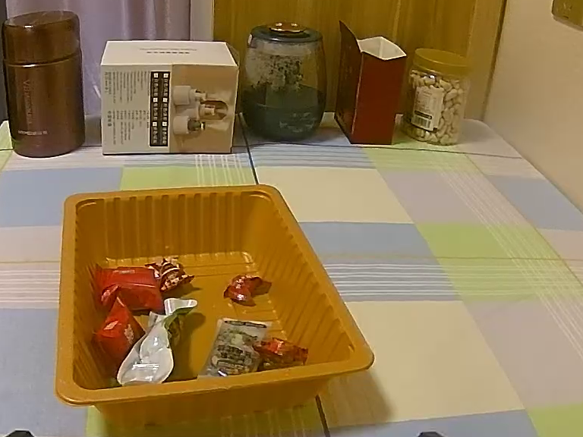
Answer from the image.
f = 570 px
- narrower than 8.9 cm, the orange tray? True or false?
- False.
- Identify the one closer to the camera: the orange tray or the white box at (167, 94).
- The orange tray.
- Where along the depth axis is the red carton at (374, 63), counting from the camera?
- 73.1 cm.
